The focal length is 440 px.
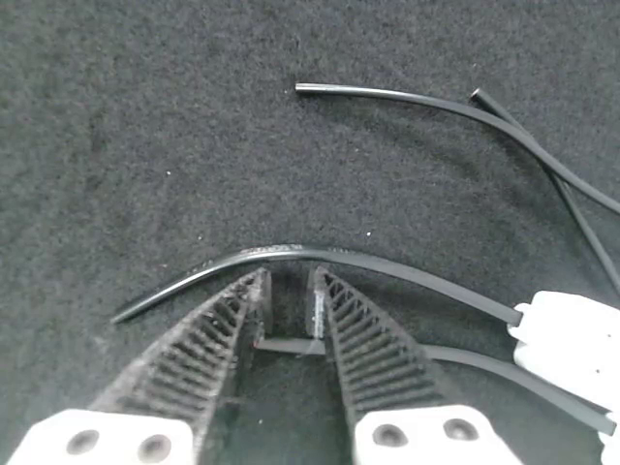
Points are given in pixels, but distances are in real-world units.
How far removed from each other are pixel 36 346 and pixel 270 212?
0.074 m

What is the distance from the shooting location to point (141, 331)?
0.123 meters

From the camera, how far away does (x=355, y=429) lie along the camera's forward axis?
0.253 feet

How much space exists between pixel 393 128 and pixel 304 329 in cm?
7.0

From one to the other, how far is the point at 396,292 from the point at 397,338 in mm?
46

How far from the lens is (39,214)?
12.3cm

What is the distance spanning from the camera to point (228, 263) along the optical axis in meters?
0.129

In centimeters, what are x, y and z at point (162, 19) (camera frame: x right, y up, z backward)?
(-4.1, 6.0, -12.8)

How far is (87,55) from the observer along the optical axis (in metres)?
0.125

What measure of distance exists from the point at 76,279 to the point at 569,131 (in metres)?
0.168

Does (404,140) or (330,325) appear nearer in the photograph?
(330,325)

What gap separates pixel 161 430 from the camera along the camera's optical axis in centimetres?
7.3

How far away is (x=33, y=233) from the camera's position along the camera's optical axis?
0.403 ft

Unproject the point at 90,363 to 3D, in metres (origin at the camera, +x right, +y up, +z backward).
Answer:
(-0.059, -0.038, -0.121)

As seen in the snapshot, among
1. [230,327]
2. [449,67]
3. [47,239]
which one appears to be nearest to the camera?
[230,327]

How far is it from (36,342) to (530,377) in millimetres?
151

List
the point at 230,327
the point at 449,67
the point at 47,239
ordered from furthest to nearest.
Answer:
the point at 449,67 → the point at 47,239 → the point at 230,327

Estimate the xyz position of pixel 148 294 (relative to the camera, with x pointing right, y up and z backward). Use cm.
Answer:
(-4.4, -2.0, -12.6)

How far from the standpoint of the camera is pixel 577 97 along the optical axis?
0.156 m

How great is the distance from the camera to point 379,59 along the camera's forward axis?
14.2 cm

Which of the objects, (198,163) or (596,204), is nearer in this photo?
(198,163)

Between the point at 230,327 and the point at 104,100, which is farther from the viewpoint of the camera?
the point at 104,100

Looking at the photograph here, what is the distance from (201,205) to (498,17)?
0.118 m
